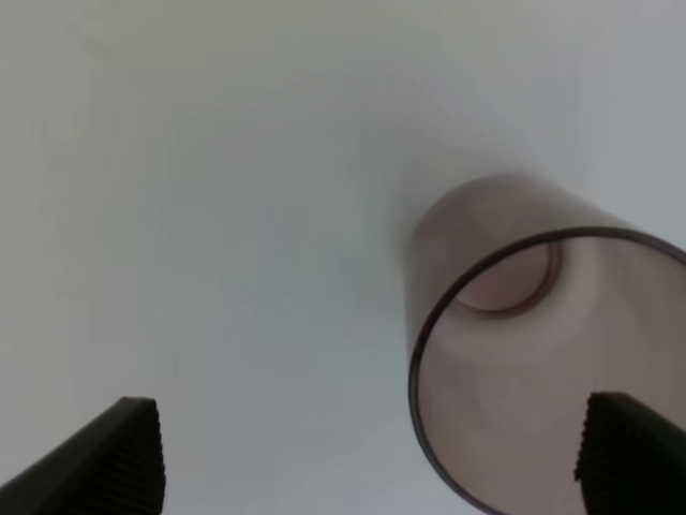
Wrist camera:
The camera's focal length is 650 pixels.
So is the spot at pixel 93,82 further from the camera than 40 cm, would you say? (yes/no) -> no
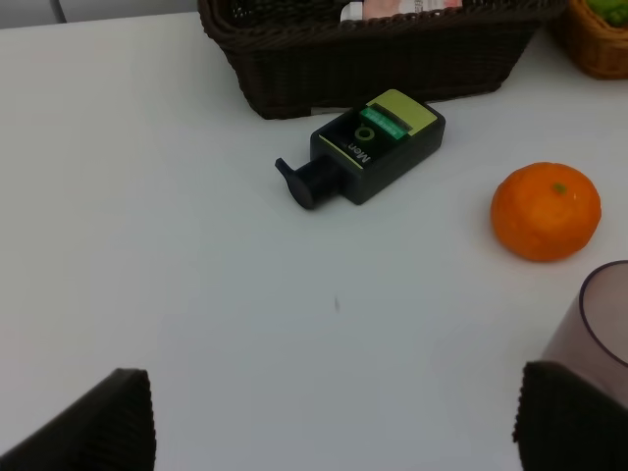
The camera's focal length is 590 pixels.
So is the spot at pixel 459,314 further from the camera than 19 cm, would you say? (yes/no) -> yes
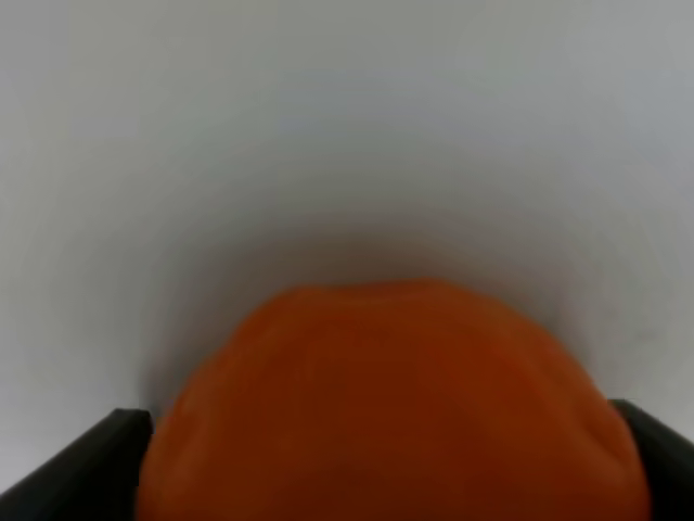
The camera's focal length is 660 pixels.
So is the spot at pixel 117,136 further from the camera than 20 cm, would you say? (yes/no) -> no
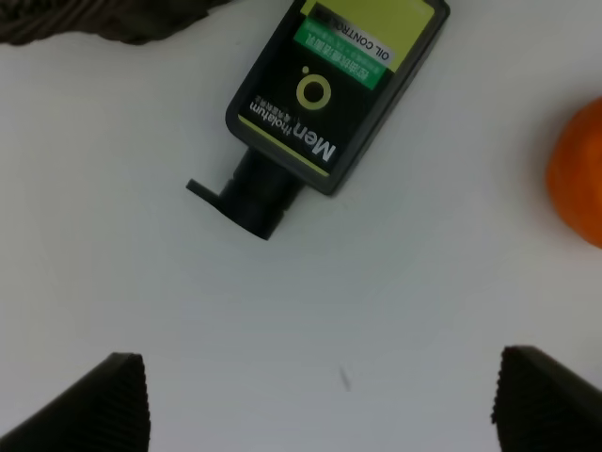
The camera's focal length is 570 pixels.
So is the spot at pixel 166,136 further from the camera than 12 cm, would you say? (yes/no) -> yes
